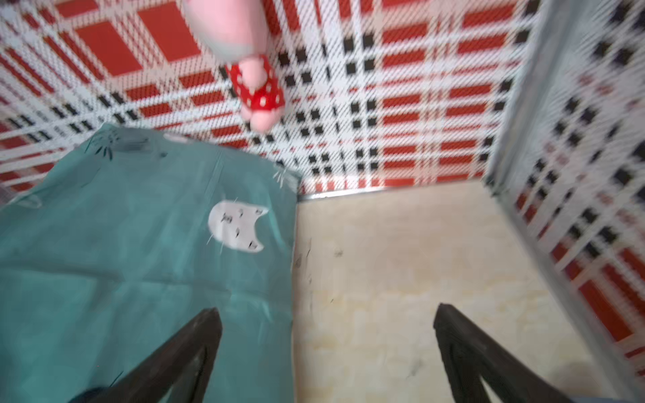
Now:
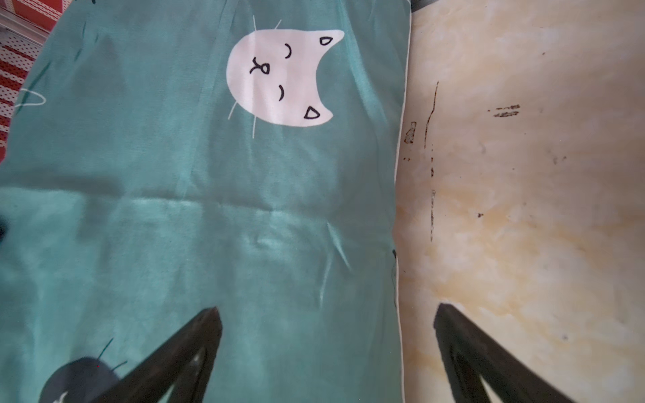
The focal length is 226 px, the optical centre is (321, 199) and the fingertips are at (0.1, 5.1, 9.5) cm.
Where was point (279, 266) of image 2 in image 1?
[236, 323]
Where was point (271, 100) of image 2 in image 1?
[231, 236]
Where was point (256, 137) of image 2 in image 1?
[222, 254]
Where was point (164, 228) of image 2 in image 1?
[164, 301]
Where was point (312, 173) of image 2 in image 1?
[253, 275]
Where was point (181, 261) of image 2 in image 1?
[177, 321]
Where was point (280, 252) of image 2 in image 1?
[236, 315]
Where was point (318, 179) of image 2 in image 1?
[257, 278]
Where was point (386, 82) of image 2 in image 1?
[288, 235]
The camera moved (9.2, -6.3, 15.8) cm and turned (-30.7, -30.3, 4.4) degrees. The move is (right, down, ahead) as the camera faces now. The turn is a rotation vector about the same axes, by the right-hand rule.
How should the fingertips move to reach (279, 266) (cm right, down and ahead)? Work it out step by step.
Match in image 1: (236, 323)
Lens distortion: small
Corrected for the turn = (236, 323) rotated by (30.7, 30.3, -4.4) degrees = (369, 188)
Disparity in x = 369 − 279 = 90 px
Pixels from centre = 369 − 321 = 48 px
Depth = (focal length × move right − pixels from centre × move ahead) ÷ disparity = (226 × 9.2 − 48 × 15.8) ÷ 90 = (2079.2 − 758.4) ÷ 90 = 1320.8 ÷ 90 = 14.7 cm
Right of the camera ≈ -2.7 cm
Down from the camera ≈ 4.1 cm
From the fingertips = (right, down, depth) − fingertips = (-2.7, 4.1, 14.7) − (0.1, 5.1, 9.5) = (-2.8, -1.0, 5.2) cm
Would the fingertips close on that exact spot? no
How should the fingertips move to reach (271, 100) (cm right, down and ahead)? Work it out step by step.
Match in image 1: (231, 236)
Lens distortion: small
Corrected for the turn = (231, 236) rotated by (30.7, 30.3, -4.4) degrees = (355, 111)
Disparity in x = 355 − 271 = 84 px
Pixels from centre = 355 − 321 = 34 px
Depth = (focal length × move right − pixels from centre × move ahead) ÷ disparity = (226 × 9.2 − 34 × 15.8) ÷ 84 = (2079.2 − 537.2) ÷ 84 = 1542 ÷ 84 = 18.4 cm
Right of the camera ≈ -4.1 cm
Down from the camera ≈ -7.5 cm
From the fingertips = (right, down, depth) − fingertips = (-4.1, -7.5, 18.4) − (0.1, 5.1, 9.5) = (-4.2, -12.6, 8.9) cm
Would the fingertips close on that exact spot? no
